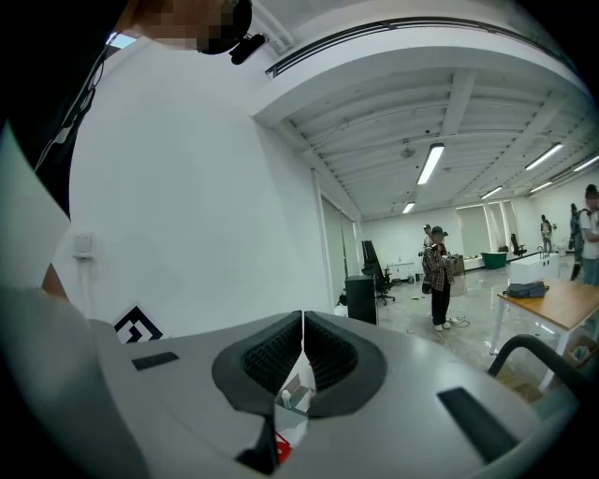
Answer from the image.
What's the distance to the surface at <184, 232> from the camera position? A rough figure will do.
Roughly 51 centimeters.
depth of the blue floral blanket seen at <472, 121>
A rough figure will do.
I can't spot any blue floral blanket.
The white wall seen at <188, 216> — depth? A rough figure will do.
53 centimeters.
